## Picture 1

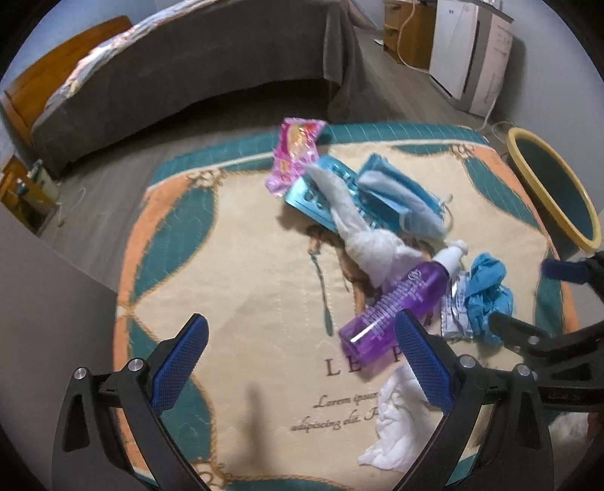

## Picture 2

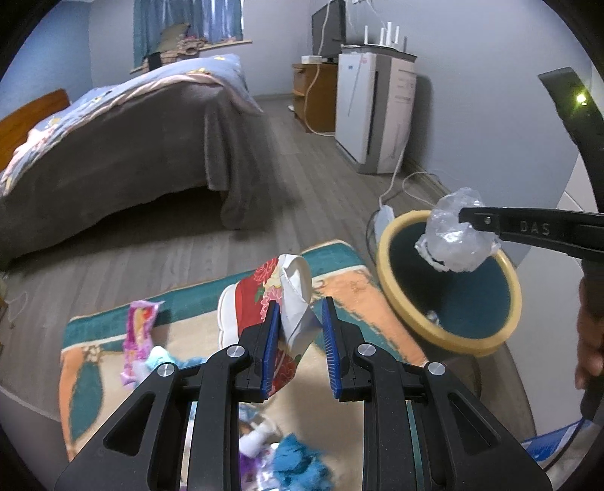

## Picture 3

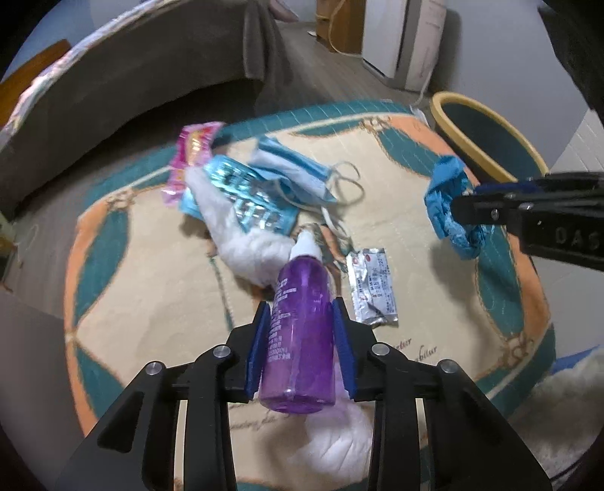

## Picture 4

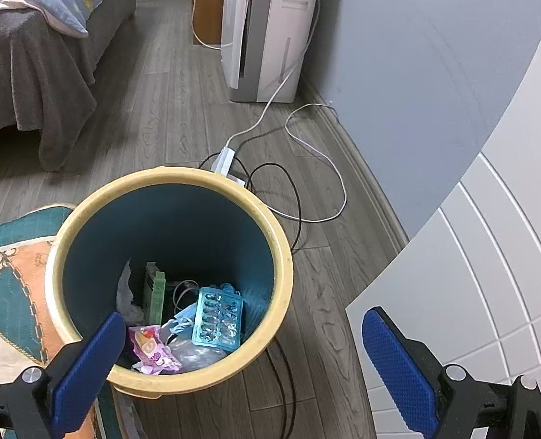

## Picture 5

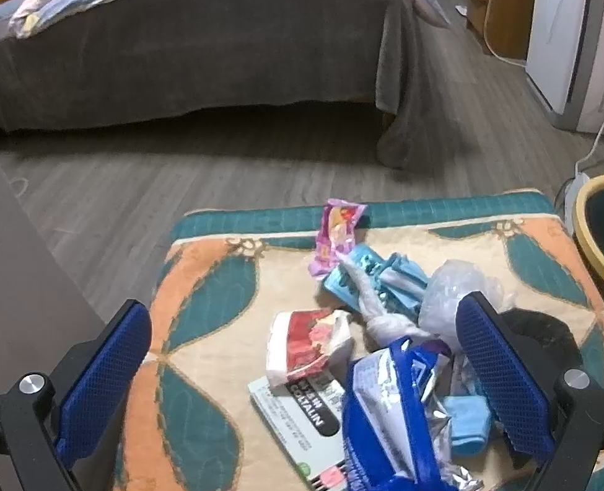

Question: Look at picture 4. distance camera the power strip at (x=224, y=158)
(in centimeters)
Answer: 66.3cm

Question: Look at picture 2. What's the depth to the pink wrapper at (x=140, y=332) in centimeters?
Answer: 21.4cm

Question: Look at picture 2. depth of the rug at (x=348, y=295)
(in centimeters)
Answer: 28.1cm

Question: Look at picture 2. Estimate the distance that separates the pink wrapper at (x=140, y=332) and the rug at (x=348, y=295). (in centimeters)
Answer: 26.1cm

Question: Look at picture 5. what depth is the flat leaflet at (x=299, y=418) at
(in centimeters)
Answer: 29.8cm

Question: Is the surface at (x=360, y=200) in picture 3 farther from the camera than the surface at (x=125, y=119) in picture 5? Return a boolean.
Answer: False

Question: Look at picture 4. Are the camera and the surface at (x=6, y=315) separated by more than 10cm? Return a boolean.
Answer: True

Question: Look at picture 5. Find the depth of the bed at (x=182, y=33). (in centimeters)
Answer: 82.6cm

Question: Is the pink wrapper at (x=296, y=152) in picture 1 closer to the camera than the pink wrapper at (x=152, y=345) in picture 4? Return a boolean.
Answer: True

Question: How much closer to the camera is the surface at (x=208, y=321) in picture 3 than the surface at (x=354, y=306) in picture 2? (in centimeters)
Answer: 11.4cm

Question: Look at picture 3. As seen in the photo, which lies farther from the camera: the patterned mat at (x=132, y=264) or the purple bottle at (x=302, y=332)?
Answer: The patterned mat

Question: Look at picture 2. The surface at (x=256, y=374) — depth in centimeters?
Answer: 6.8cm

